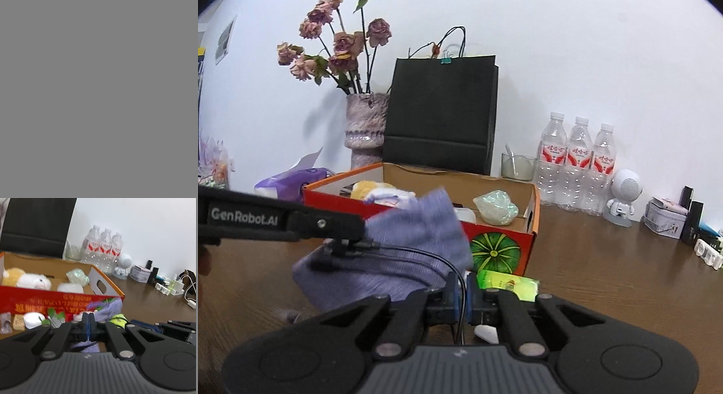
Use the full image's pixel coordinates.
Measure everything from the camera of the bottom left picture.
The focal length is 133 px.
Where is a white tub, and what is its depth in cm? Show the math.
Pixel: (70, 287)
Edge pixels: (57, 287), (83, 288)
Size in pixels = sqrt((83 - 57)**2 + (288 - 287)**2) = 26 px
Actual size ~ 6.5 cm
Distance from the camera = focal length * actual size / size in pixels = 133 * 6.5 / 26 = 33.2 cm
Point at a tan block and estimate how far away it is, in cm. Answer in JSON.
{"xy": [18, 322], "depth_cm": 21.4}
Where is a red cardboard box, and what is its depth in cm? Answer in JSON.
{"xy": [46, 301], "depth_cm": 24.4}
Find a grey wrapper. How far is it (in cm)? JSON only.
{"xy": [5, 323], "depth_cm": 20.4}
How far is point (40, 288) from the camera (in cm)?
27.7
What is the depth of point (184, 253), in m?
0.905
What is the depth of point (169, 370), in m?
0.041
